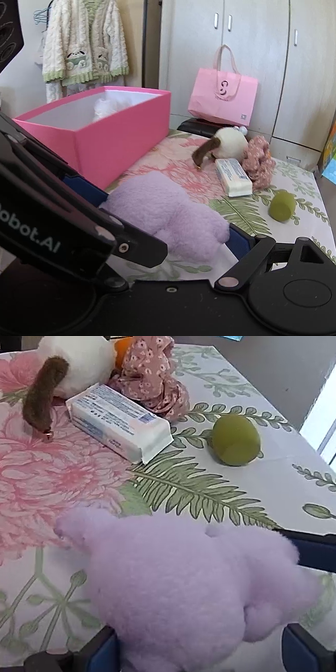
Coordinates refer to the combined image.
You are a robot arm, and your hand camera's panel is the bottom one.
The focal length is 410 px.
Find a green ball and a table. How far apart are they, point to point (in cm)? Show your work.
Green ball: pixel (235, 440), depth ≈ 33.3 cm
Table: pixel (251, 495), depth ≈ 33.8 cm
Difference in the image plane ≈ 4.8 cm
Depth difference = 33.8 - 33.3 = 0.5 cm
Total distance = sqrt(difference in the image plane^2 + depth difference^2) = sqrt(4.8^2 + 0.5^2) = 4.8 cm
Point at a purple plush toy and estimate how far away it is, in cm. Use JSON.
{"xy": [190, 593], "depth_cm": 14.7}
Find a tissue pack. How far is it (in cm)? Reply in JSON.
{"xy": [119, 422], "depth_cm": 31.5}
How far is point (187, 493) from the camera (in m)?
0.321
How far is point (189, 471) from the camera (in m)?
0.336
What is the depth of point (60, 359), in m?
0.298
